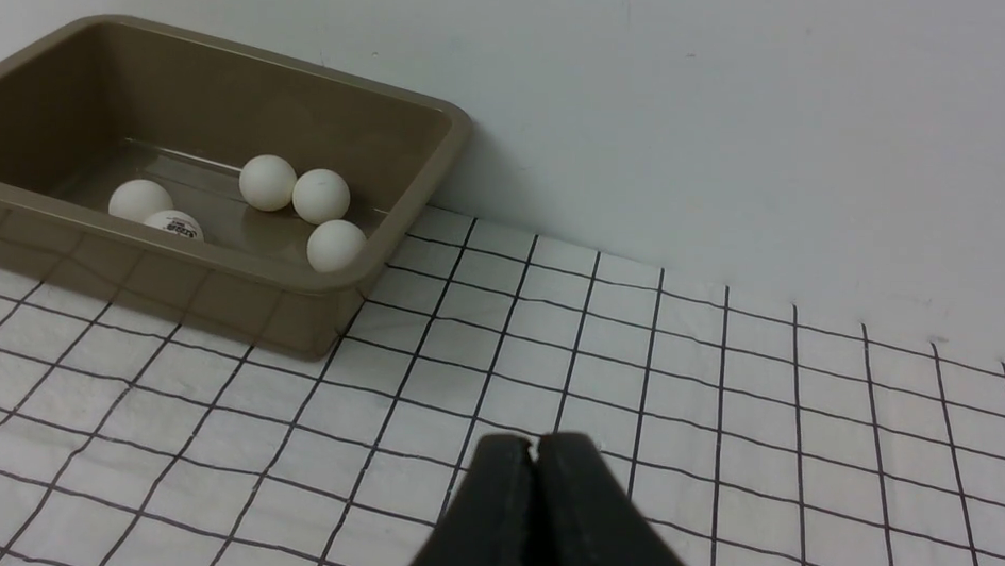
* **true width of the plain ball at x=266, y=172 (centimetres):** 3.8
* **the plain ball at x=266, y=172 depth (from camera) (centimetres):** 68.7
